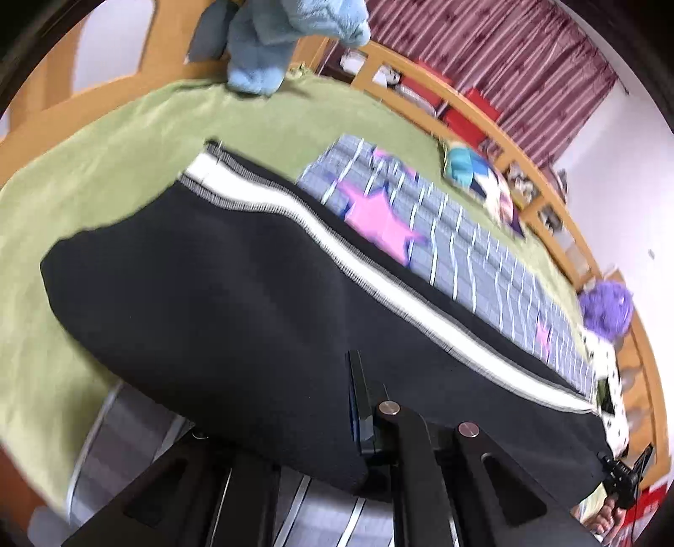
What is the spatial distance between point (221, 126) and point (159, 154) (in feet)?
0.421

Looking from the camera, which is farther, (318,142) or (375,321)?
(318,142)

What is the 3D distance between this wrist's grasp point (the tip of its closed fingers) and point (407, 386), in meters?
0.086

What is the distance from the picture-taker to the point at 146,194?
0.185 meters

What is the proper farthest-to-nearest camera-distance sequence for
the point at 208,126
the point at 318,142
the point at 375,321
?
the point at 318,142, the point at 208,126, the point at 375,321

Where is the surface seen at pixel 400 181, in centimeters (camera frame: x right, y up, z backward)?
(11.2, 18.5, -39.6)

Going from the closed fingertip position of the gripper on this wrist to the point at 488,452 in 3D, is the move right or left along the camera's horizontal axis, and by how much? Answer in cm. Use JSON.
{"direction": "right", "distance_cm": 4.4}

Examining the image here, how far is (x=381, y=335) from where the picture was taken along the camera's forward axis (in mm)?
195

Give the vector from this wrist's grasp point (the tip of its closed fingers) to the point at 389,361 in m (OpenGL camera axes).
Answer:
(0.043, -0.017, -0.057)

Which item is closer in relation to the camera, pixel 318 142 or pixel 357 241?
pixel 357 241

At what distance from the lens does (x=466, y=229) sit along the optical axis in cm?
44.3

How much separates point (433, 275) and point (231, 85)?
1.704 ft

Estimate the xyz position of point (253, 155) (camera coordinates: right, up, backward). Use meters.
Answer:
(-0.103, 0.178, -0.293)

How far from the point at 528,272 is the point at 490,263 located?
0.285 metres

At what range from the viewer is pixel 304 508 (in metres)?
0.118

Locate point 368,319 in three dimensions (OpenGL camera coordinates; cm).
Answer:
(2.7, -2.1, -19.7)

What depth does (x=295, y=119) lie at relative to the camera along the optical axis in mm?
422

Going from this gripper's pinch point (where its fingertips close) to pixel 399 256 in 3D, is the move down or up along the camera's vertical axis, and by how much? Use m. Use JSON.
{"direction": "up", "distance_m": 0.078}

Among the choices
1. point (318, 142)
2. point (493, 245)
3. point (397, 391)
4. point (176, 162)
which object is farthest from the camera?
point (493, 245)

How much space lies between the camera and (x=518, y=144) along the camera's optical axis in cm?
165.0

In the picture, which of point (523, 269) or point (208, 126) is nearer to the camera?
point (208, 126)

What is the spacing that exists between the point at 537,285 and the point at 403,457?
778 millimetres

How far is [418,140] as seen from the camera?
746mm

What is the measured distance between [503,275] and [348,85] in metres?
0.887

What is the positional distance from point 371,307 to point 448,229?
11.48 inches

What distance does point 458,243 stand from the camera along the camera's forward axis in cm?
41.0

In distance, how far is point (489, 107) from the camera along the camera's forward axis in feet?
4.695
